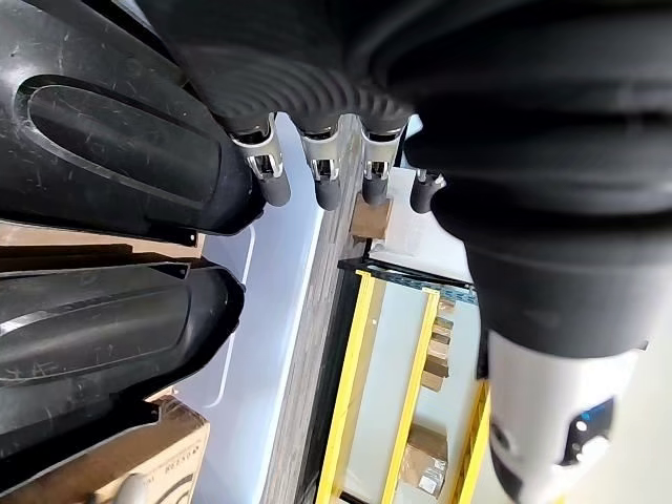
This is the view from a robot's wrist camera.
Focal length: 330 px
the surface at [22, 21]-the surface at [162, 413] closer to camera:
The surface at [22, 21]
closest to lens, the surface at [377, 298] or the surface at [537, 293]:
The surface at [537, 293]
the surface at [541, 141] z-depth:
4.6 cm
